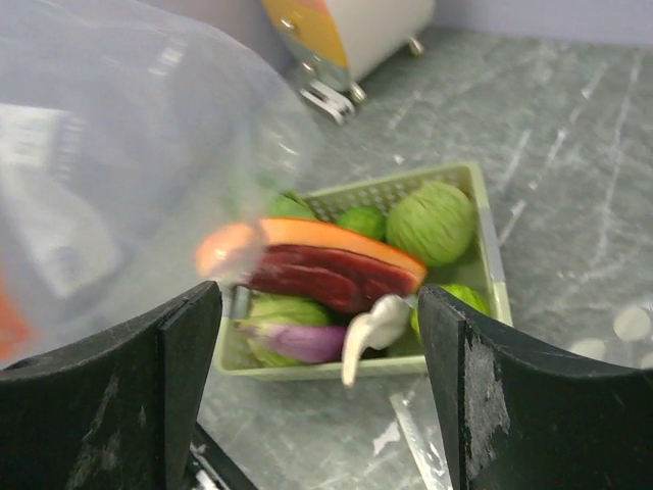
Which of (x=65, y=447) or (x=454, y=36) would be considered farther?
(x=454, y=36)

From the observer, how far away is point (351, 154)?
60.6 centimetres

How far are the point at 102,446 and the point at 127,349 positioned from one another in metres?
0.019

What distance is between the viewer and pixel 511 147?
512 millimetres

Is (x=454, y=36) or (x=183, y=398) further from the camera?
(x=454, y=36)

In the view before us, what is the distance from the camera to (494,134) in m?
0.531

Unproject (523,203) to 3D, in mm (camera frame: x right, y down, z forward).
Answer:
(223, -45, 470)

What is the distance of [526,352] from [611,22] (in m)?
0.623

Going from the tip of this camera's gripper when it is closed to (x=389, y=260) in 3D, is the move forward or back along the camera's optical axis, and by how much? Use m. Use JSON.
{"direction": "forward", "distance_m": 0.245}

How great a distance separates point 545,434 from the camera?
6.1 cm

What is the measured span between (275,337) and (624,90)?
0.514 m

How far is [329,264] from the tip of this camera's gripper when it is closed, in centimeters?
25.4

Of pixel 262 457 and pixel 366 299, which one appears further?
pixel 262 457

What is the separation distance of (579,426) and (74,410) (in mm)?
77

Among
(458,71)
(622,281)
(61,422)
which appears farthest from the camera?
(458,71)

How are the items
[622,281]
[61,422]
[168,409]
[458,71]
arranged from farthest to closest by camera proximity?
[458,71] → [622,281] → [168,409] → [61,422]

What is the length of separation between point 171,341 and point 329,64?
57.6cm

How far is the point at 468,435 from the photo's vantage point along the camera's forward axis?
9.4cm

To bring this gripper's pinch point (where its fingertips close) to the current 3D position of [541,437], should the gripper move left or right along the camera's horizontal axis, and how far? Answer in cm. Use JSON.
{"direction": "right", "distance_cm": 3.6}

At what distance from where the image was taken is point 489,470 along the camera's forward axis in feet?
0.272

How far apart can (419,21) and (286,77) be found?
281 mm

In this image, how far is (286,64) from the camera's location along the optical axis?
0.795m

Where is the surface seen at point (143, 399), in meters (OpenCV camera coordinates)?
(-0.043, 0.035, 0.089)

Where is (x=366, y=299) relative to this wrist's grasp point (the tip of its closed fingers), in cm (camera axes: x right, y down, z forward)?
(3.5, 4.0, 24.7)

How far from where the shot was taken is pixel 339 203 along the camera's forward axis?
0.490 metres

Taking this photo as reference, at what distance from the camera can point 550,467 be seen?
64mm

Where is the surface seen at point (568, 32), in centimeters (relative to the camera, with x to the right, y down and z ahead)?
(33.0, -29.5, 55.7)
